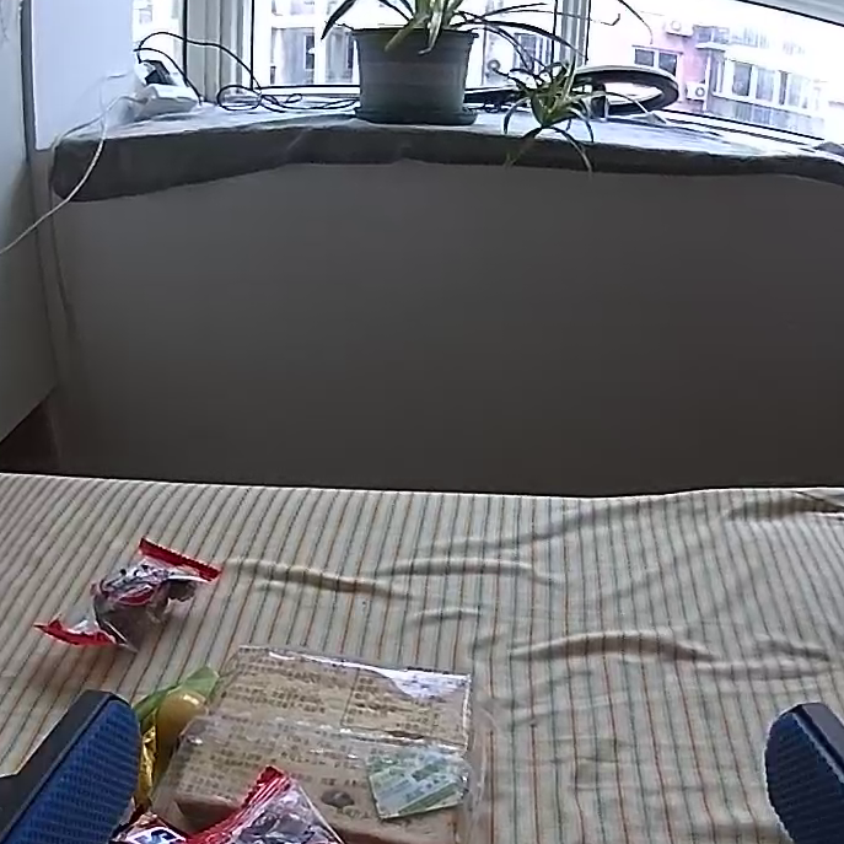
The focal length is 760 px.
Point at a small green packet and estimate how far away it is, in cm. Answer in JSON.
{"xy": [419, 778], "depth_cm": 24.9}
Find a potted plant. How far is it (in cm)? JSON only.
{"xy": [413, 69], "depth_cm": 74.5}
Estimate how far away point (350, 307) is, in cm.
80.6
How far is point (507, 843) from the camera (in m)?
0.261
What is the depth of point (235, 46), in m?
1.286
